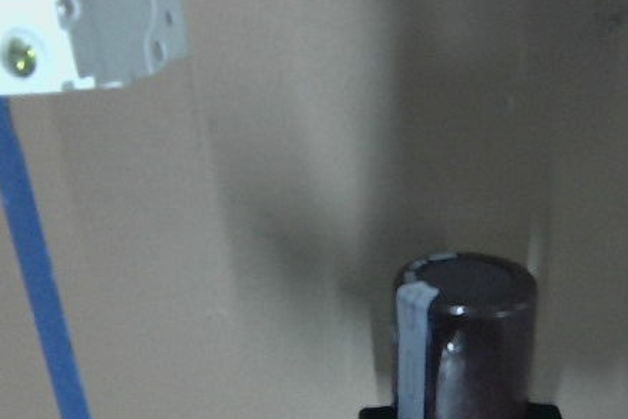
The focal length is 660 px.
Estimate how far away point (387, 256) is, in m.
0.162
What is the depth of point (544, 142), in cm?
14.8
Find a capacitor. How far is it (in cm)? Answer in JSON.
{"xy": [463, 304], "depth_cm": 12.9}
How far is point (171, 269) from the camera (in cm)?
17.2
